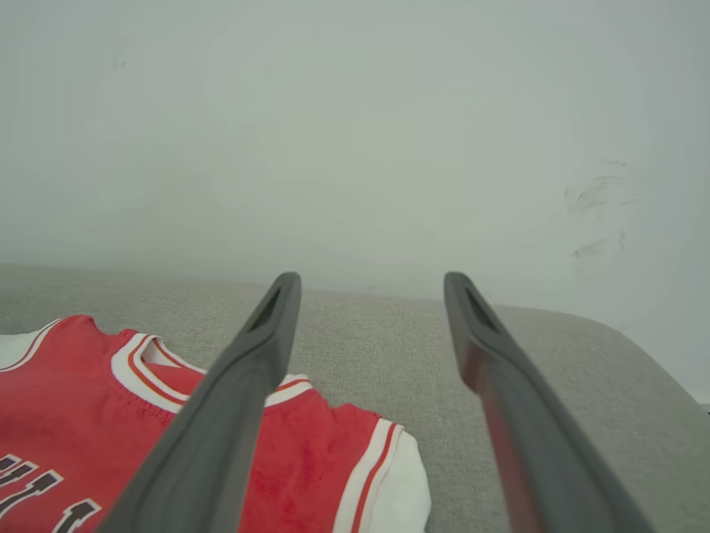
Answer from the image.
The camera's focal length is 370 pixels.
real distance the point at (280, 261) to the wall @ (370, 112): 29.0 cm
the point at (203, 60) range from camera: 52.2 cm
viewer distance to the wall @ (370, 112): 52.9 cm
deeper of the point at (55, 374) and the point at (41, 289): the point at (41, 289)
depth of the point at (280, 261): 64.0 cm
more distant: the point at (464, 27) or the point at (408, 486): the point at (464, 27)
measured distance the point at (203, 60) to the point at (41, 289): 37.1 cm
